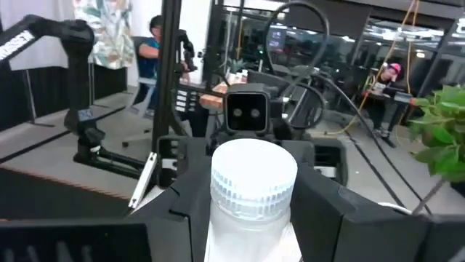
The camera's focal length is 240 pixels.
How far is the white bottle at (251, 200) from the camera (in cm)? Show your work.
Physical size ~ 2.7 cm
Edges: (211, 198), (289, 203)
Apparent size = sqrt((289 - 211)**2 + (203 - 198)**2) = 78 px
Depth = focal length * physical size / apparent size = 240 * 2.7 / 78 = 8.3 cm
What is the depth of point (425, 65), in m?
3.77
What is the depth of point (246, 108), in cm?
24.0
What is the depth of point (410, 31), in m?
3.67
